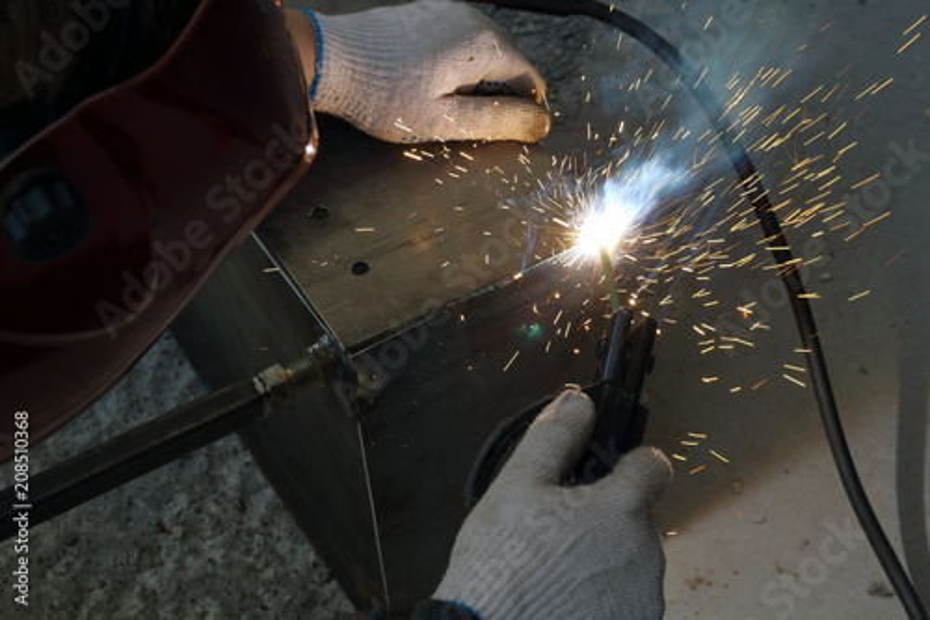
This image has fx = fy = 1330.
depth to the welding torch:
36 in
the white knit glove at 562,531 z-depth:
35 in
